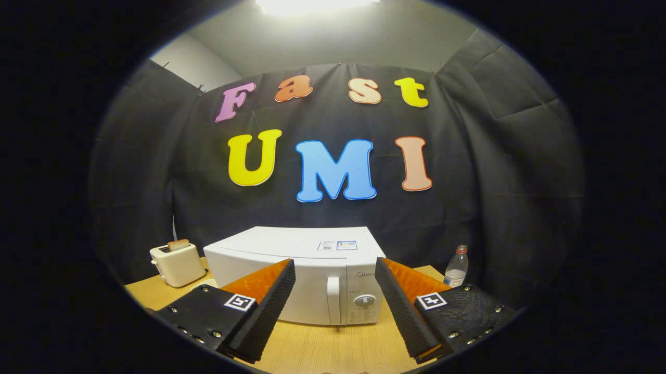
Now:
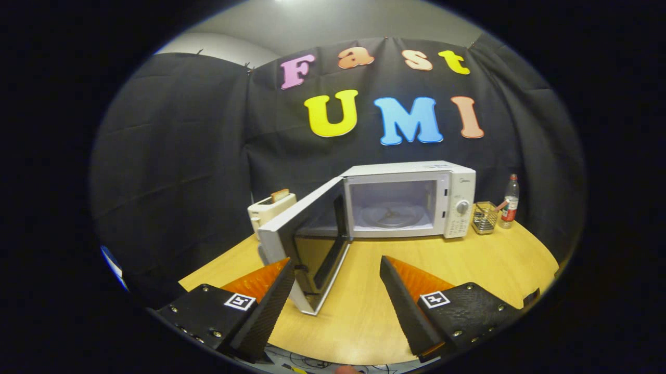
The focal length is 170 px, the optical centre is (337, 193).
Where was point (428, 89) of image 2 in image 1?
[369, 128]
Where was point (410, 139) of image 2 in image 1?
[333, 195]
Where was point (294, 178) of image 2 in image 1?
[208, 224]
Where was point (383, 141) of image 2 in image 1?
[299, 197]
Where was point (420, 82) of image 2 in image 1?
[360, 119]
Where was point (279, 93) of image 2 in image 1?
[211, 126]
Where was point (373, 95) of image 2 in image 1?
[298, 138]
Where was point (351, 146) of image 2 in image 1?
[266, 199]
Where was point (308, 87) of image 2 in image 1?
[238, 122]
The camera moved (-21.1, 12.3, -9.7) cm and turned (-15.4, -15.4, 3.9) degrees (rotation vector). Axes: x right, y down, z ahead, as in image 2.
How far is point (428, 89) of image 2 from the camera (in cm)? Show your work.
Same point in image 1: (369, 128)
Lens distortion: too large to triangulate
Estimated depth ≈ 66.0 cm
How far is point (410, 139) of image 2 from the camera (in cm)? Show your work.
Same point in image 1: (333, 195)
Lens distortion: too large to triangulate
Estimated depth ≈ 76.9 cm
